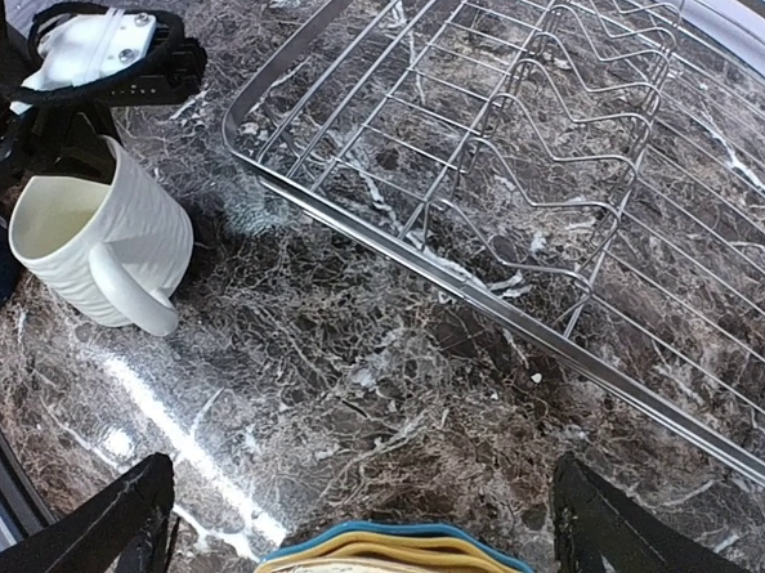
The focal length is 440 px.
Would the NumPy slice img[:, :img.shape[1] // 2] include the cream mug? yes
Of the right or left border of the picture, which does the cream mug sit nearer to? left
